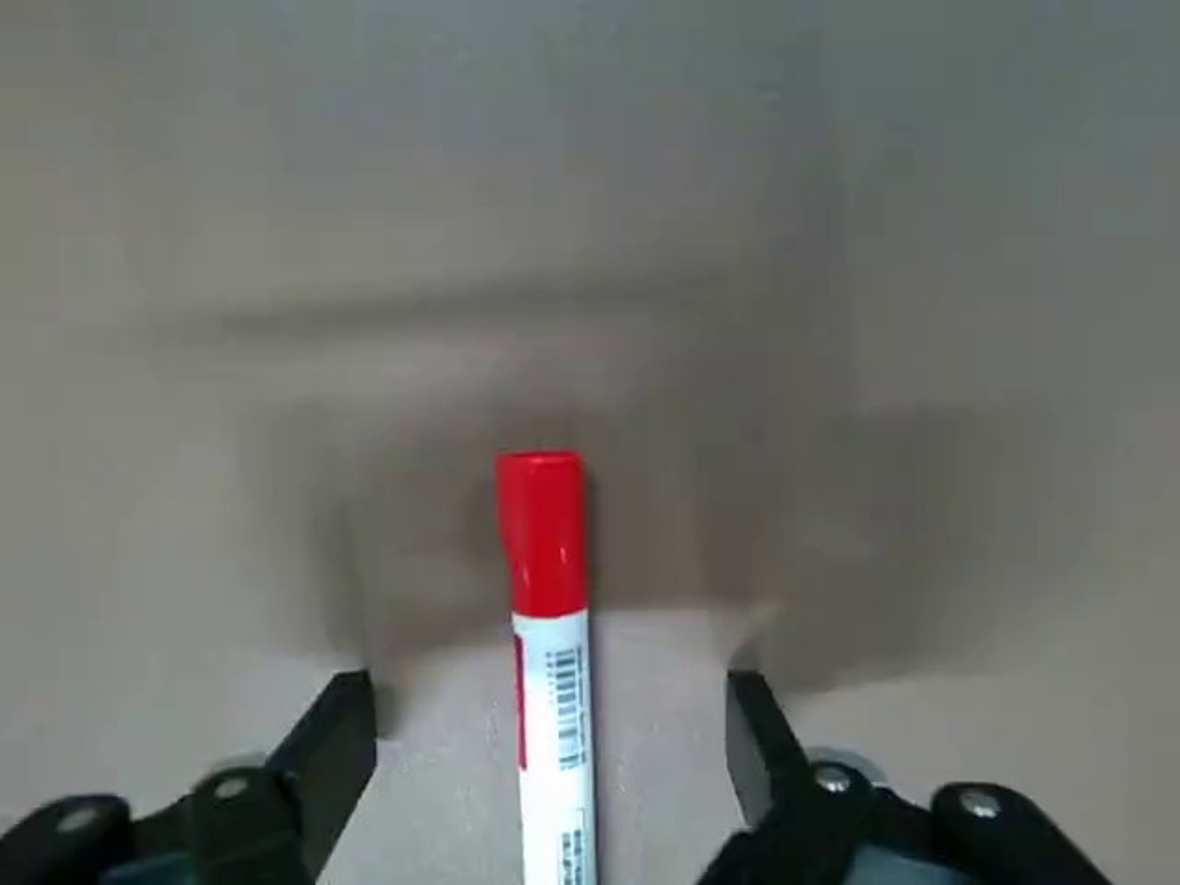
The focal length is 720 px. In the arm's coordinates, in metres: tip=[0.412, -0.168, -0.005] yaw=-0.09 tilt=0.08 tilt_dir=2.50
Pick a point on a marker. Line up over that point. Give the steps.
Marker: at (542, 609)
Going straight down, the gripper lands at: (553, 695)
Error right in the image: about 0.001 m
Error up in the image: about 0.026 m
Image right, in the arm's axes = (cos(yaw), sin(yaw)) = (cos(-0.09), sin(-0.09)) = (0.996, -0.090)
Image up, in the arm's axes = (-sin(yaw), cos(yaw)) = (0.090, 0.996)
Move = error right * image right + error up * image up = 0.001 * (0.996, -0.090) + 0.026 * (0.090, 0.996) = (0.003, 0.026) m
Goal = tip + move = (0.412, -0.168) + (0.003, 0.026) = (0.415, -0.142) m
Length of the move = sqrt(0.003^2 + 0.026^2) = 0.026 m
Already lined up (within 0.02 m)? 0.026 >= 0.02, so no
